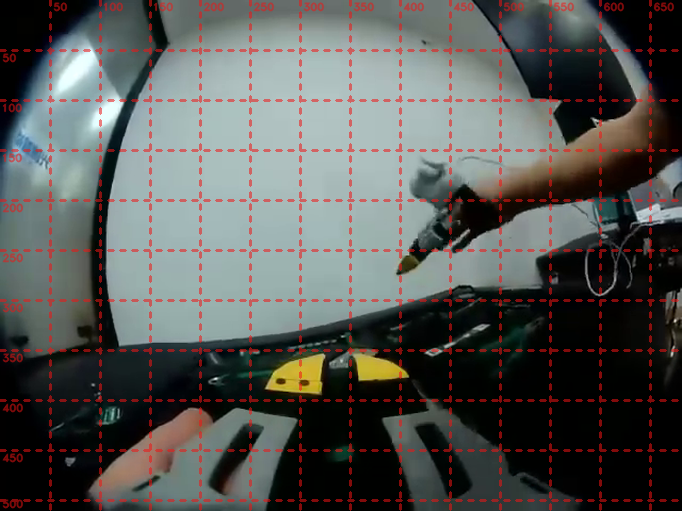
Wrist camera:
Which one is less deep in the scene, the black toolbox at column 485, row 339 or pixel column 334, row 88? The black toolbox at column 485, row 339.
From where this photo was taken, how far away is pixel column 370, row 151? 716 mm.
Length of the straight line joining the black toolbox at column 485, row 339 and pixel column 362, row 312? 458 mm.
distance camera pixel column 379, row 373 82 mm.
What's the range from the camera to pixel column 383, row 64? 811 mm.
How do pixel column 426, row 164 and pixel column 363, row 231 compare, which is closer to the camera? Pixel column 426, row 164.
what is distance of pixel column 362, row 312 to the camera 645 mm.
